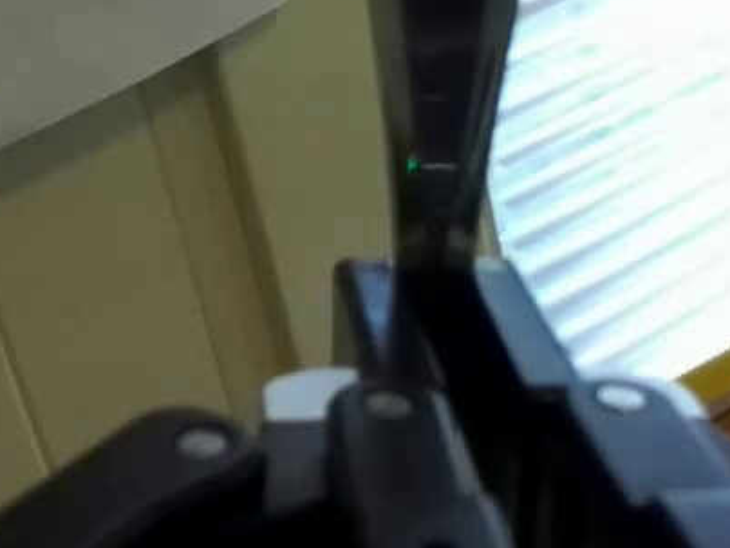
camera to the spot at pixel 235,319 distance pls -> 57.6 cm
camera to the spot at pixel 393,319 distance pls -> 15.2 cm
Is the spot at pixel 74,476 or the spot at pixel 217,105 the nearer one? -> the spot at pixel 74,476
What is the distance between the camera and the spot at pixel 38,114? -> 45.5 cm
